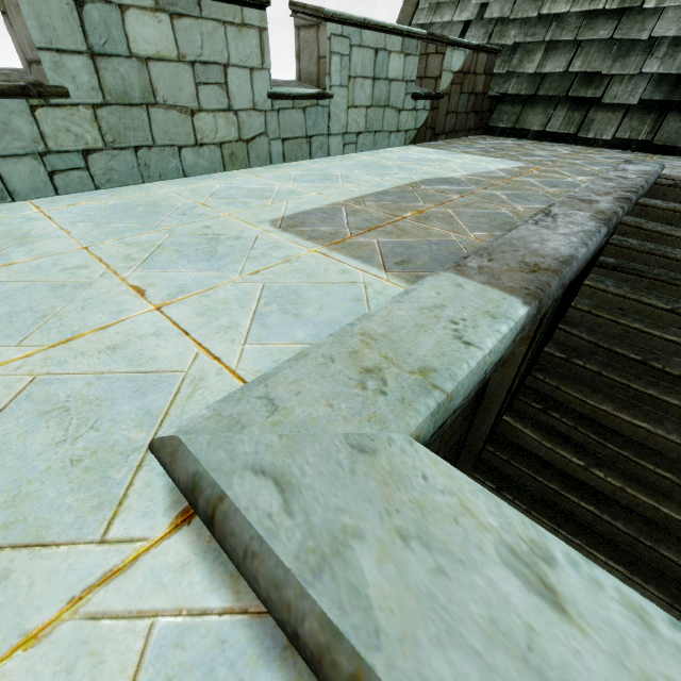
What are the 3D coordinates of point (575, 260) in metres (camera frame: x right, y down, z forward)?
(1.47, -0.50, 2.14)

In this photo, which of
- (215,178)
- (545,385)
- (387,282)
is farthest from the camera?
(545,385)

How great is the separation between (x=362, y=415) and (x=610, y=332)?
5.10 metres

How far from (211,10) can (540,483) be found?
634 centimetres

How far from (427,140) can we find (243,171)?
179 inches

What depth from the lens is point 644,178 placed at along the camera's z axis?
4258 millimetres

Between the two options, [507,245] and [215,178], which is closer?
[507,245]

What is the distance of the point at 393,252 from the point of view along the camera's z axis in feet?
7.63

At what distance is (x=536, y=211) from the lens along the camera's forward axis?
3.24 m

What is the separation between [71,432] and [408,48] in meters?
7.02

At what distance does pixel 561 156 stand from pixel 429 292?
6.31 m

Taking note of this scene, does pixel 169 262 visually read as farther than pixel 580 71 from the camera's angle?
No

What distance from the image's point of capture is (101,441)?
106cm

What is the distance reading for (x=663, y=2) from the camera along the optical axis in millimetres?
6789

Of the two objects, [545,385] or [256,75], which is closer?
[256,75]

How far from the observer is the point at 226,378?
1.30m

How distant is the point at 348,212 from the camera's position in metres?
3.03

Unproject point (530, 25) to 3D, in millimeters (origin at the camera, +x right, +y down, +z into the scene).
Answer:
(4537, -7536, 8133)

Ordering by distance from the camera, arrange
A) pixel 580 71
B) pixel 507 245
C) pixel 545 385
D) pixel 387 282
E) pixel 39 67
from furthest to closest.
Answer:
pixel 580 71
pixel 545 385
pixel 39 67
pixel 507 245
pixel 387 282

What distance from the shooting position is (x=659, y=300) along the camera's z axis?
4445 millimetres

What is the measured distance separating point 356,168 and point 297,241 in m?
2.77

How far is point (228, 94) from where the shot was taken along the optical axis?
12.7 ft

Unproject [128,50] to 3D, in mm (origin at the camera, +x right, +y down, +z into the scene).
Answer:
(-1926, -2631, 3090)
